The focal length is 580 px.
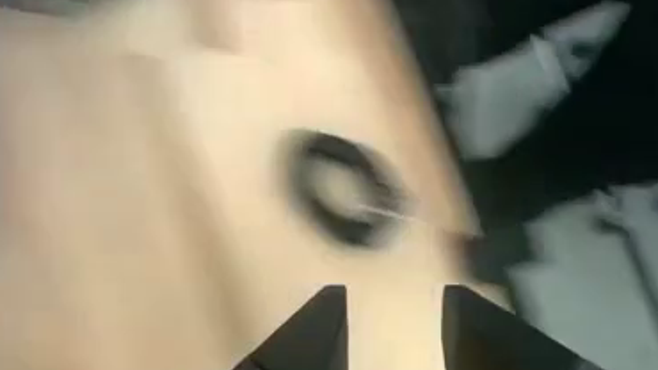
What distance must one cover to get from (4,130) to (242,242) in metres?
0.091

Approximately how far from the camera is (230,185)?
9.22 inches

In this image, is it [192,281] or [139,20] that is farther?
[139,20]

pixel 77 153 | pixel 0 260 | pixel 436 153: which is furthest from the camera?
pixel 436 153

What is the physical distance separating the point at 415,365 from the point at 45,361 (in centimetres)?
14.6

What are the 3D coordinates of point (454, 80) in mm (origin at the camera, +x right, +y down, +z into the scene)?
(67, -55, 308)

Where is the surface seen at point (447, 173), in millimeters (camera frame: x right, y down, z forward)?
(61, -6, 297)

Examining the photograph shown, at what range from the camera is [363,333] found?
24.2cm

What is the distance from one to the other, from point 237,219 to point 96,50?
0.275 feet

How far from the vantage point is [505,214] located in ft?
1.007

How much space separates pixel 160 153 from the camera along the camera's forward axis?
0.225m

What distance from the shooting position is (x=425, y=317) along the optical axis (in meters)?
0.261

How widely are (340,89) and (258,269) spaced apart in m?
0.100

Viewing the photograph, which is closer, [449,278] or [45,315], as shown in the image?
[45,315]

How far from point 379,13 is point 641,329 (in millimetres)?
1385

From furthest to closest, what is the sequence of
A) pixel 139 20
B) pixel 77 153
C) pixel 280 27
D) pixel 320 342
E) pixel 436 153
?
pixel 436 153, pixel 280 27, pixel 139 20, pixel 77 153, pixel 320 342

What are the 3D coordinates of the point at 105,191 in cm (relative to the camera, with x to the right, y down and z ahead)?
(-8.0, 0.2, 21.0)

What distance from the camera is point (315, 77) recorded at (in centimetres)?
27.5

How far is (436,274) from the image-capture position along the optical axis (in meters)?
0.272

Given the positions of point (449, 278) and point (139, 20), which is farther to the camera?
point (449, 278)

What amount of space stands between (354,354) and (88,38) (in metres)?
0.163

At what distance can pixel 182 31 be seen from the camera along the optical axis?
9.74 inches

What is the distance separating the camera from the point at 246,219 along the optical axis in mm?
233
